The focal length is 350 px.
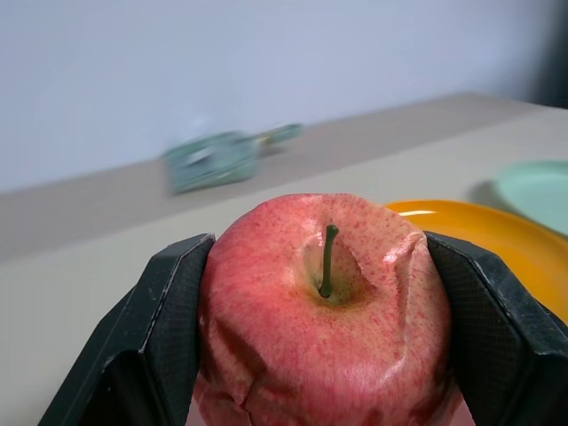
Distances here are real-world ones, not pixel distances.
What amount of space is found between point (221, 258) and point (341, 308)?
0.03m

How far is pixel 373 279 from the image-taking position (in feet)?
0.26

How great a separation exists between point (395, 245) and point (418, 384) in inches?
1.31

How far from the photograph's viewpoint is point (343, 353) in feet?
0.21

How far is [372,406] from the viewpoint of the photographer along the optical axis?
61mm

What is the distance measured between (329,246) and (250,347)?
3.4cm

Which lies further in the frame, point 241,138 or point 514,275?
point 241,138

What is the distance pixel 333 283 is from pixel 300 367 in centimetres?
2.9

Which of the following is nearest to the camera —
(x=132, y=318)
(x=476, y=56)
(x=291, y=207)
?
(x=132, y=318)

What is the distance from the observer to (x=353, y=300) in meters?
0.08

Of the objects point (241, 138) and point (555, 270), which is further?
point (241, 138)

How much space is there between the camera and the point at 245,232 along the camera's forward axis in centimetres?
9.0

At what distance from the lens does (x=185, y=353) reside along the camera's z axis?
2.81 inches

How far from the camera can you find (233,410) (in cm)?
7.2

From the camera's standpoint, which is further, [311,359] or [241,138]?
[241,138]

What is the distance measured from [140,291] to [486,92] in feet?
3.43

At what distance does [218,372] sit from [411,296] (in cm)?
4.4

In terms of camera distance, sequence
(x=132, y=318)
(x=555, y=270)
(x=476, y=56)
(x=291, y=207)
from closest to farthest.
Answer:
1. (x=132, y=318)
2. (x=291, y=207)
3. (x=555, y=270)
4. (x=476, y=56)

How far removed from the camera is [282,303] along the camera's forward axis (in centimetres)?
7.3

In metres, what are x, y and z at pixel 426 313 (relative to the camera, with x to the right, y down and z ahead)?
(0.030, 0.021, 0.075)

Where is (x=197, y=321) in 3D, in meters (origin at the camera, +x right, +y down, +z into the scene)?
(-0.020, 0.024, 0.079)

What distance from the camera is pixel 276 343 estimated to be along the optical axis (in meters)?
0.07

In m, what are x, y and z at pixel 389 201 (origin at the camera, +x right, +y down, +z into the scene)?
(0.118, -0.014, 0.397)
